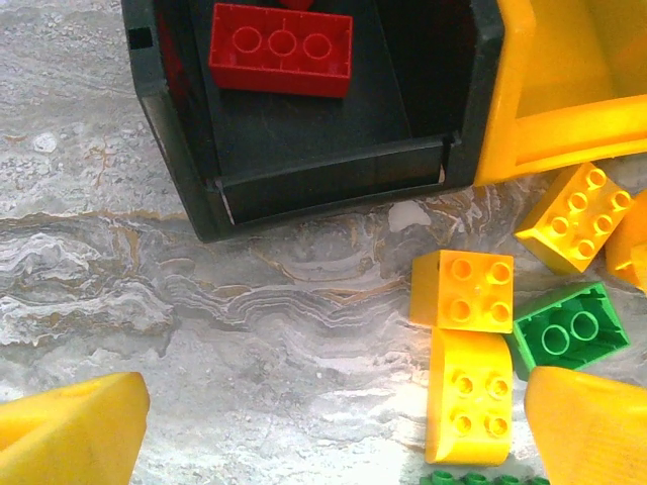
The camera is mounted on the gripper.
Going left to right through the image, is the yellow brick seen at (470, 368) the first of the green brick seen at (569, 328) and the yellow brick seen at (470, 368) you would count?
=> yes
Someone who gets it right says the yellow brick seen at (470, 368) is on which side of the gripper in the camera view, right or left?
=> right
